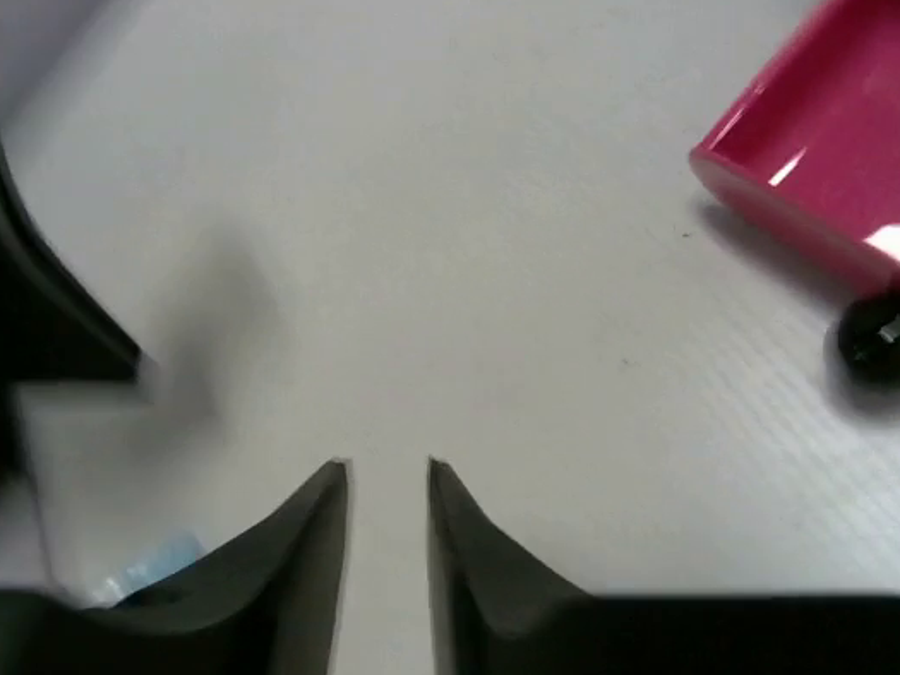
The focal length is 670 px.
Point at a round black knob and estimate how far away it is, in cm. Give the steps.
Pixel: (892, 338)
Edge pixels: (894, 293), (894, 386)
Span in pixels = 386 - 293 = 93 px
Actual span ≈ 2.7 cm
Distance from the camera = focal length * actual span / span in pixels = 670 * 2.7 / 93 = 19.5 cm
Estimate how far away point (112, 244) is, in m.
0.456
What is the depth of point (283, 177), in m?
0.388
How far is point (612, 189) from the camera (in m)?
0.283
